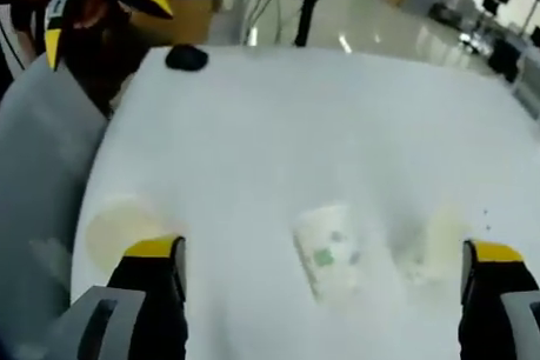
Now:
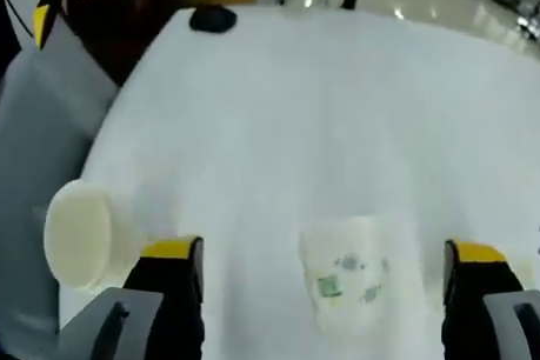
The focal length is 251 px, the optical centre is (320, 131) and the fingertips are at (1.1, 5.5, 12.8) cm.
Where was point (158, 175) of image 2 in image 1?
[150, 196]
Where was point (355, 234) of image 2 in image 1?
[336, 217]
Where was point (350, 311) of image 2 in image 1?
[340, 274]
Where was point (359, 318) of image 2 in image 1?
[348, 279]
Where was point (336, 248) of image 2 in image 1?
[323, 227]
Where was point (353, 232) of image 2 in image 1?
[334, 215]
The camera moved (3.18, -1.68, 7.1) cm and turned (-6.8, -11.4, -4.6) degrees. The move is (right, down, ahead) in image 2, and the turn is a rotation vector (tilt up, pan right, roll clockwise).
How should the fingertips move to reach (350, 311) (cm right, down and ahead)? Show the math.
In image 1: (340, 274)
Lens distortion: too large to triangulate
Estimated depth ≈ 14.8 cm
Right of the camera ≈ 2.2 cm
Down from the camera ≈ 13.1 cm
From the fingertips = (right, down, depth) - fingertips = (2.2, 13.1, 14.8) - (1.1, 5.5, 12.8) = (1.1, 7.6, 2.0) cm
If I closed now, would that point be between the fingertips? no
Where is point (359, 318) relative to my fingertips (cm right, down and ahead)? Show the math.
In image 1: (348, 279)
Lens distortion: too large to triangulate
Estimated depth ≈ 14.6 cm
Right of the camera ≈ 2.9 cm
Down from the camera ≈ 13.8 cm
From the fingertips = (right, down, depth) - fingertips = (2.9, 13.8, 14.6) - (1.1, 5.5, 12.8) = (1.8, 8.3, 1.8) cm
If I closed now, would that point be between the fingertips? no
